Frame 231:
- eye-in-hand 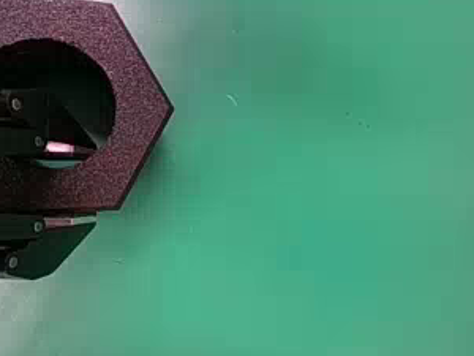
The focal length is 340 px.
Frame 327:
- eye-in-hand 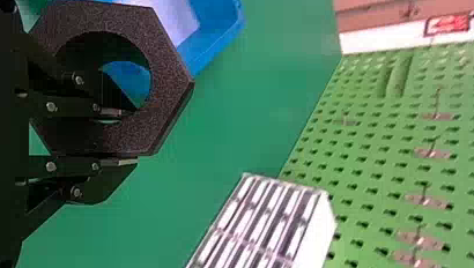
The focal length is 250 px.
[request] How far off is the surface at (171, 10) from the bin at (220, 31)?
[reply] 9.5 cm.
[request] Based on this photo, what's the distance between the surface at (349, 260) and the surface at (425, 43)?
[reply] 111.6 cm.
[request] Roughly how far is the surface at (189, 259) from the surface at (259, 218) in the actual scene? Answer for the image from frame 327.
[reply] 17.6 cm.
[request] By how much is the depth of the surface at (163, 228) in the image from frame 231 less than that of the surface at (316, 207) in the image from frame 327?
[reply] 24.6 cm.
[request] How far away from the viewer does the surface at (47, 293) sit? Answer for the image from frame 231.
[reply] 23.8 cm.
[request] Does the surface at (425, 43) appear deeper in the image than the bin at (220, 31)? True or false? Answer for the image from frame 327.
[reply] True.
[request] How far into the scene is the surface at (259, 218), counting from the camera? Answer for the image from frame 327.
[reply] 53.9 cm.
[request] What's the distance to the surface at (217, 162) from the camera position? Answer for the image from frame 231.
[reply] 26.6 cm.
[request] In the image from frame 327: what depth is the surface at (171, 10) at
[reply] 44.2 cm.
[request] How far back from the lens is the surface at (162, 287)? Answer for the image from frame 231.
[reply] 25.5 cm.
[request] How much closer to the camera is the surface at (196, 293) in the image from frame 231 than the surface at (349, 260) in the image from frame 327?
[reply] 28.4 cm.
